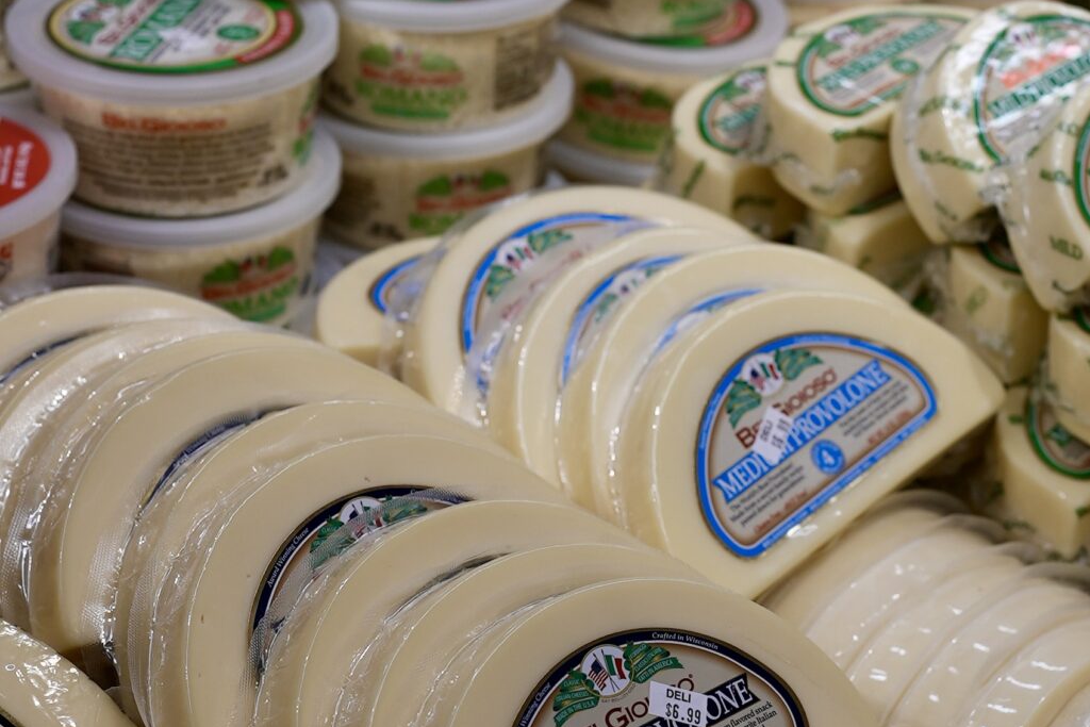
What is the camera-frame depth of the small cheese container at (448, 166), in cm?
103.8
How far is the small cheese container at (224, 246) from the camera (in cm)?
101.5
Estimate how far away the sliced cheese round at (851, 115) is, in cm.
102.3
